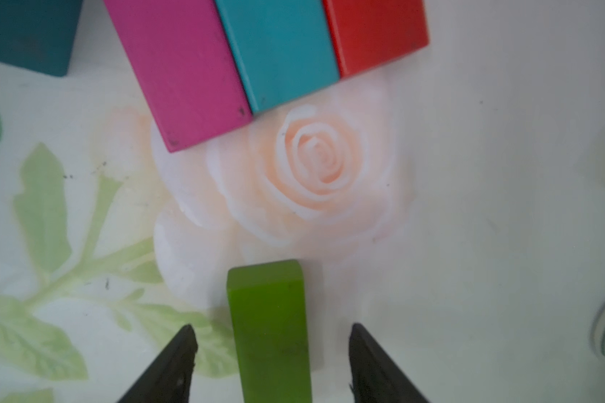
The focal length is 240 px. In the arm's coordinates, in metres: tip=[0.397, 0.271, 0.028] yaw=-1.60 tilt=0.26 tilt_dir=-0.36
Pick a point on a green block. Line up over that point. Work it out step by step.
Green block: at (268, 308)
Going straight down, the gripper lands at: (272, 327)
Gap right in the picture ≈ -0.001 m
Gap up in the picture ≈ 0.009 m
Picture right, in the arm's axes = (cos(yaw), sin(yaw)) = (cos(-1.60), sin(-1.60)) = (-0.029, -1.000)
Picture up, in the arm's axes = (-sin(yaw), cos(yaw)) = (1.000, -0.029)
Move = gap right · picture right + gap up · picture up = -0.001 · (-0.029, -1.000) + 0.009 · (1.000, -0.029) = (0.009, 0.001) m
New position = tip + move = (0.397, 0.271) + (0.009, 0.001) = (0.406, 0.272) m
Length of the move = √(0.009² + 0.001²) = 0.009 m
Already lined up (within 0.02 m)? 0.009 < 0.02, so yes
